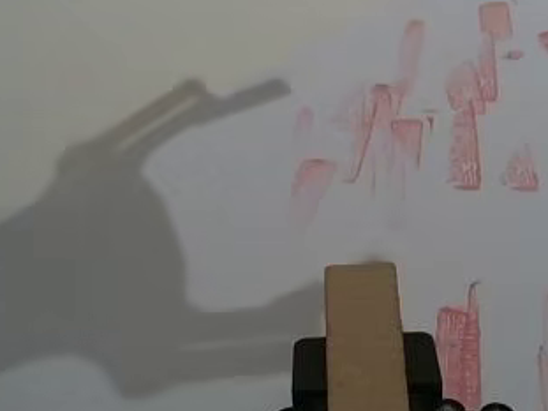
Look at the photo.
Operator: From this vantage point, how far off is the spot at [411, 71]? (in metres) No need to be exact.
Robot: It's 0.26 m away.
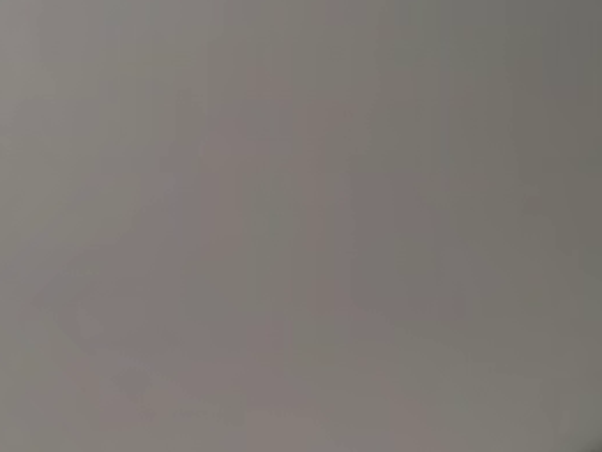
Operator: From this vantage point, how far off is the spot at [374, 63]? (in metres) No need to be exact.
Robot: It's 0.42 m away.
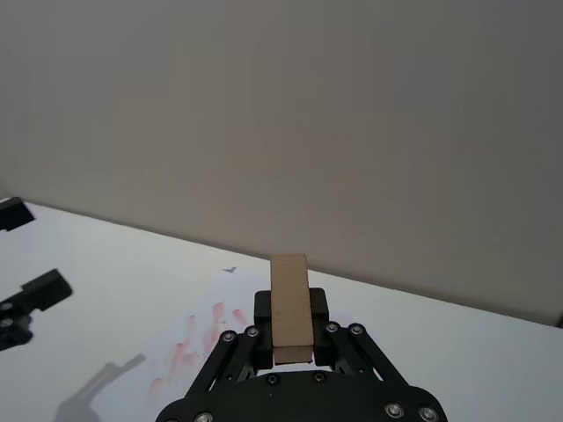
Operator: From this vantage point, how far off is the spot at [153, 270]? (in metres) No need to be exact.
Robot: It's 0.48 m away.
